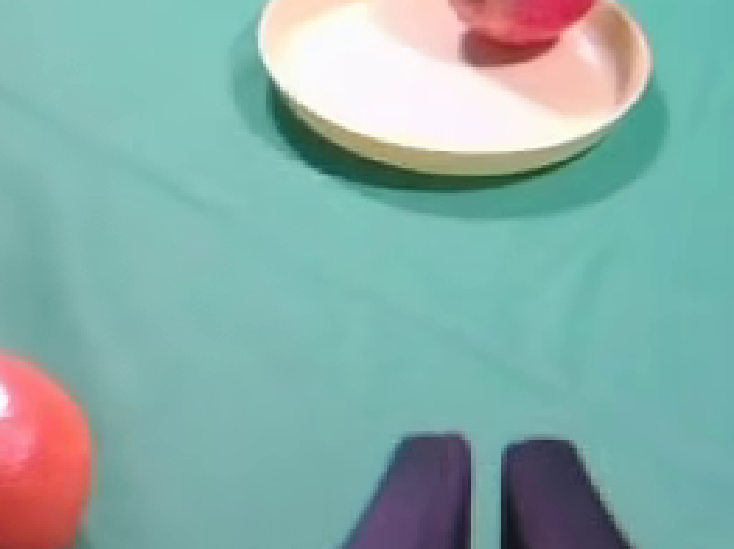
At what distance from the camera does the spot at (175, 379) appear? About 50.6 cm
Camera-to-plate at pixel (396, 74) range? About 65.6 cm
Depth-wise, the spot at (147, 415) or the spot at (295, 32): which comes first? The spot at (147, 415)
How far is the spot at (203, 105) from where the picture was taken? About 63.4 cm
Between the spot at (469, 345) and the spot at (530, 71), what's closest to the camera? The spot at (469, 345)
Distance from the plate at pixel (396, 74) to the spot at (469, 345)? About 18.3 cm
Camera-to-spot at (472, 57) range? About 66.8 cm
